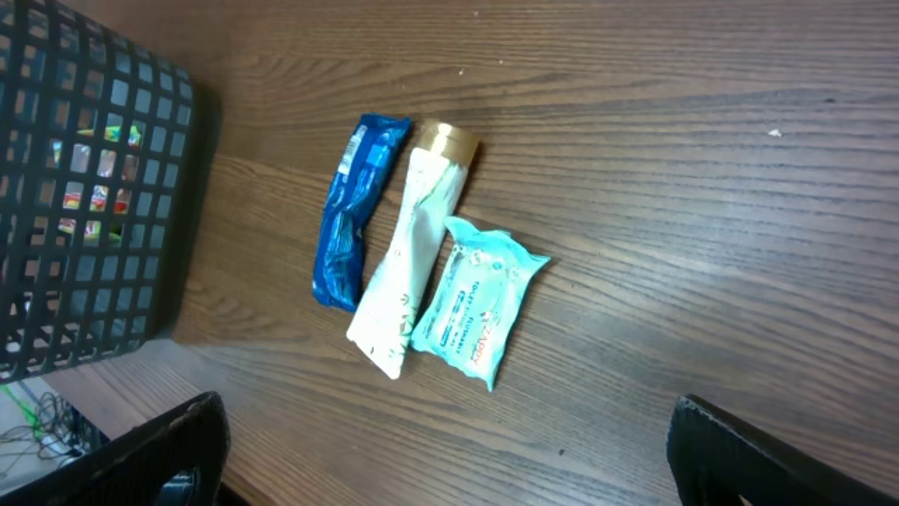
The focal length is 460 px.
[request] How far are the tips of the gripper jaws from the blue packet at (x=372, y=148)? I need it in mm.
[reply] 347 millimeters, roughly.
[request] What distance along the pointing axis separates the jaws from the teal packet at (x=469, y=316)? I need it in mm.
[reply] 224 millimeters along the approach axis.
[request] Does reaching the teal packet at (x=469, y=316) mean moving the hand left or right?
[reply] That's right.
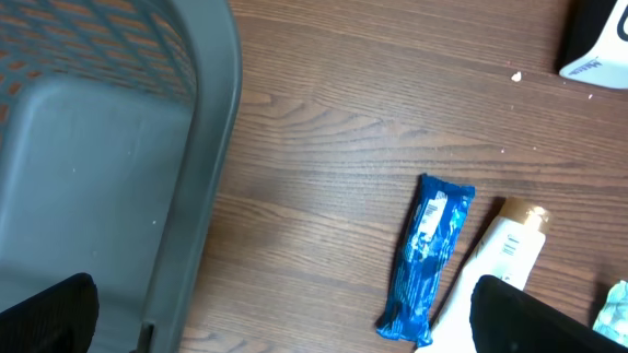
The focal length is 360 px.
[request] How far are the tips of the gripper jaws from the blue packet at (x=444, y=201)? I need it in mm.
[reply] 340 millimeters, roughly.
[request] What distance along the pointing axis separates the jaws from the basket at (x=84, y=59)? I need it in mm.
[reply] 269 millimeters along the approach axis.
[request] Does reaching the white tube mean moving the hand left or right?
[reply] That's right.
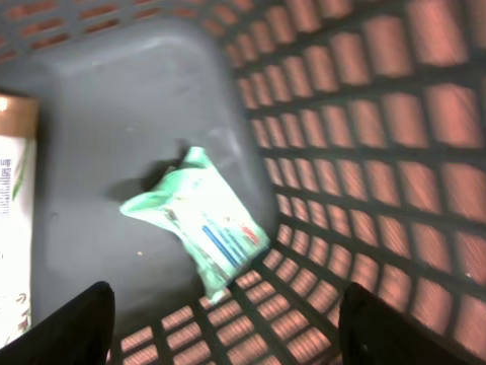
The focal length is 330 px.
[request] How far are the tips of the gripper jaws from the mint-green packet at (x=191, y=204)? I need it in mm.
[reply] 166 millimeters, roughly.
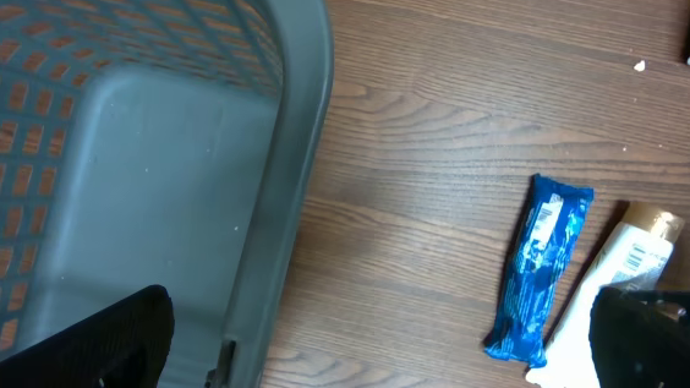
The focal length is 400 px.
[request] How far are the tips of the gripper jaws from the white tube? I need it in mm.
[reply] 373 millimeters, roughly.
